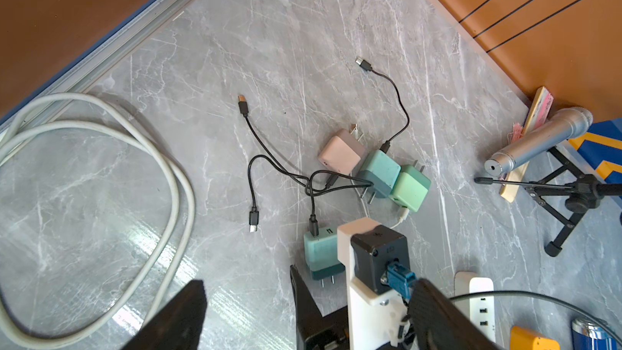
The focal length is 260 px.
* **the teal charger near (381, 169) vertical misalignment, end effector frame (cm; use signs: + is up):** -8.1
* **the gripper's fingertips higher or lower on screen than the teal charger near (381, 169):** lower
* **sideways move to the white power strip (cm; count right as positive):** +21.6
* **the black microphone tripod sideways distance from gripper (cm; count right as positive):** +35.5
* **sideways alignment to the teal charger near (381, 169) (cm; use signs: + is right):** +8.9
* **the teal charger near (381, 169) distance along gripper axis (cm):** 21.5
